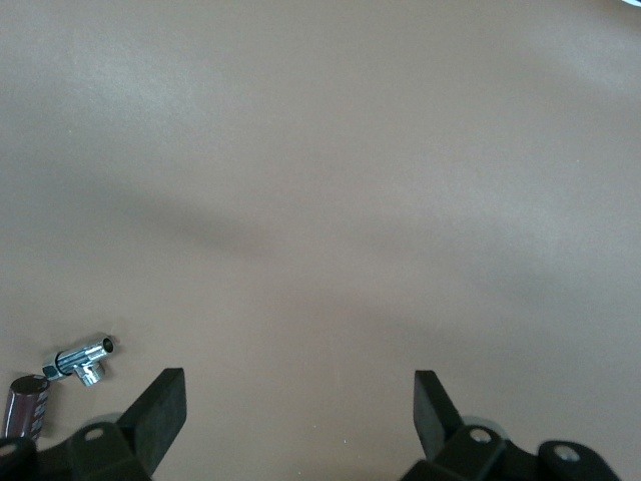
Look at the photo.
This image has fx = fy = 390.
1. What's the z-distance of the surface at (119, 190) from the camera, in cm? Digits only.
34.0
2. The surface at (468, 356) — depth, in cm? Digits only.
38.1
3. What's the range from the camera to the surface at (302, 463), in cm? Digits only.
40.0
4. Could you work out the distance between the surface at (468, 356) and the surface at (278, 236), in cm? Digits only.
21.9
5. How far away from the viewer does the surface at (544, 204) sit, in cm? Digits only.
35.3
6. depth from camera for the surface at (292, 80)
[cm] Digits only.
32.6
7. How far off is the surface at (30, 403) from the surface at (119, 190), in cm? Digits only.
21.3
